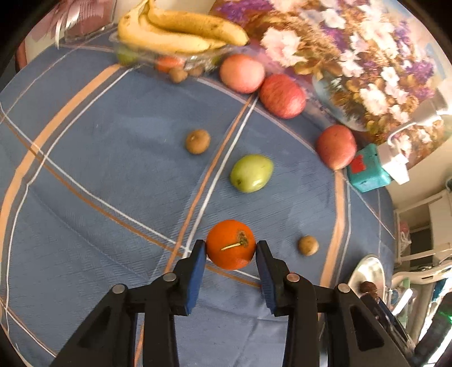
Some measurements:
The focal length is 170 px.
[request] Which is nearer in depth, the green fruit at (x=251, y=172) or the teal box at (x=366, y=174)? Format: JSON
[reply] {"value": "green fruit"}
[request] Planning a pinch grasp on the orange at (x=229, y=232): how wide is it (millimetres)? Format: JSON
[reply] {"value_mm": 34}
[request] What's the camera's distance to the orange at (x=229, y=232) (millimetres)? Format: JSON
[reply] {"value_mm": 113}
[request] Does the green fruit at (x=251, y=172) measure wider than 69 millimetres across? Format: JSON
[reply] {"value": false}
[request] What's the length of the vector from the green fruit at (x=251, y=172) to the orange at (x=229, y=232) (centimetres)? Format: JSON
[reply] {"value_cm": 7.6}
